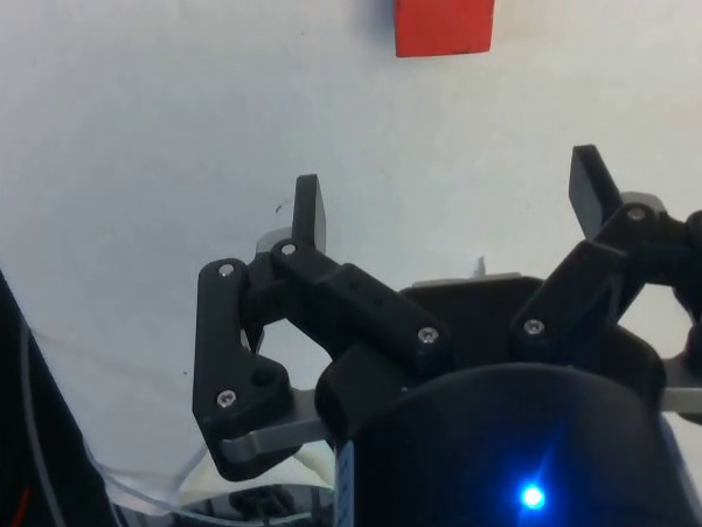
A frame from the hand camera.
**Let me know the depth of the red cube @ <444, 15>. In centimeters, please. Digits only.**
36.5

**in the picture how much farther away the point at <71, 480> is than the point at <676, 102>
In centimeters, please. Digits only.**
32.2

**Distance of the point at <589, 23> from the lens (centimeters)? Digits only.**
42.0

